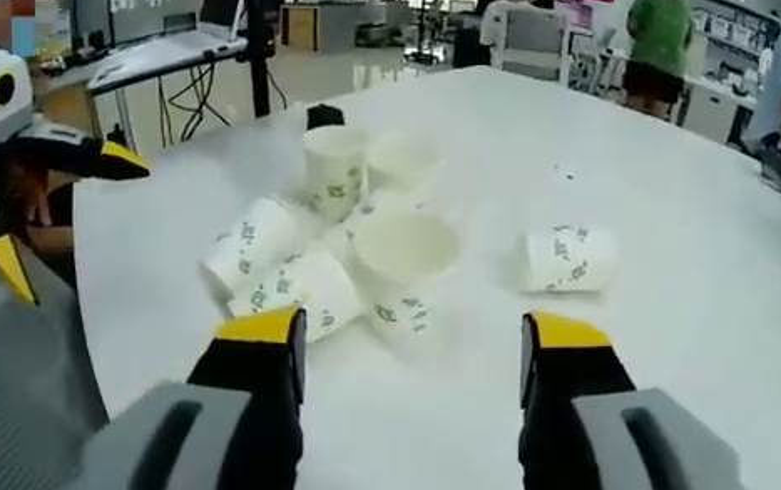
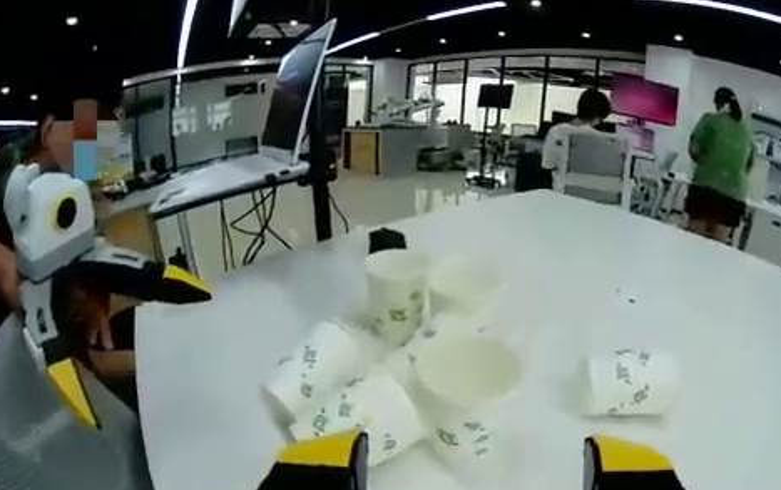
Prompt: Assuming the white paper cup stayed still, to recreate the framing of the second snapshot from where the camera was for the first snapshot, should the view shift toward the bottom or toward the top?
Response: toward the top

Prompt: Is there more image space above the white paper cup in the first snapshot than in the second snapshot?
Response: no

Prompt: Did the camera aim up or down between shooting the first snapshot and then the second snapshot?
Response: up

